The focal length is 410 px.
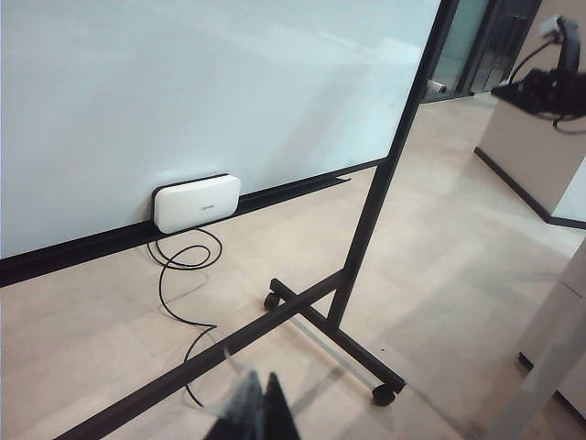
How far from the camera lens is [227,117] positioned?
55.4cm

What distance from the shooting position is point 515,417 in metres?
1.016

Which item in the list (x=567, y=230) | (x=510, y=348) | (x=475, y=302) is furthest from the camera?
(x=567, y=230)

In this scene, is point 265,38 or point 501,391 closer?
point 265,38

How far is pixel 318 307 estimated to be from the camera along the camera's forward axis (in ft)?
4.908

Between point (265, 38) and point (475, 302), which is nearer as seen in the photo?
point (265, 38)

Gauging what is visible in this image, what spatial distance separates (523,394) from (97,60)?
1.089 m

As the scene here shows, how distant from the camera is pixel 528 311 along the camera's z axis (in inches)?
66.65

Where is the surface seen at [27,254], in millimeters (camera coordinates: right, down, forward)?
(-290, 35, 444)

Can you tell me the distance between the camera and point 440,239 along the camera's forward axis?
2.055 metres

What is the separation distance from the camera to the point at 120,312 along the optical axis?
1.293 m

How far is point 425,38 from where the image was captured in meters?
0.824

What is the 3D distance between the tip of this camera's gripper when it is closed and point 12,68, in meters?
0.389

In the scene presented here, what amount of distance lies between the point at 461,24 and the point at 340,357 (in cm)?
417.9

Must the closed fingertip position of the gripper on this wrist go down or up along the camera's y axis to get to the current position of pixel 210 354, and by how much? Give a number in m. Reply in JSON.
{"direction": "down", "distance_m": 0.221}

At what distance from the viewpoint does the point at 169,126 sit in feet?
1.626

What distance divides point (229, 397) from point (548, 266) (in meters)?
1.692

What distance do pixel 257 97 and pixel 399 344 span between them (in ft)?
3.551

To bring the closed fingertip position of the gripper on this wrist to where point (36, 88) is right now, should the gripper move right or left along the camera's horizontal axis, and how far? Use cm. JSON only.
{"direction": "left", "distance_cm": 22.9}

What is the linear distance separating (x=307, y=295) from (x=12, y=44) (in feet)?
2.583

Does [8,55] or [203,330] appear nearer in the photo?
[8,55]

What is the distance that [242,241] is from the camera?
5.713ft

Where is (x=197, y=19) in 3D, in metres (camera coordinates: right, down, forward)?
(-0.113, -0.219, 0.455)

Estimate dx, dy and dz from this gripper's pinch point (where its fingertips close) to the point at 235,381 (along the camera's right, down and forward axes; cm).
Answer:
(-17.2, 40.8, 106.3)

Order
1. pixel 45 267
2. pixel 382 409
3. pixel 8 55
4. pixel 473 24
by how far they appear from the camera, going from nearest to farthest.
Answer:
pixel 8 55 → pixel 45 267 → pixel 382 409 → pixel 473 24

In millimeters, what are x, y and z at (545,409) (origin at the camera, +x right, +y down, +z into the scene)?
(759, 584, 1294)

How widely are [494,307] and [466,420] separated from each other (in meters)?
0.608
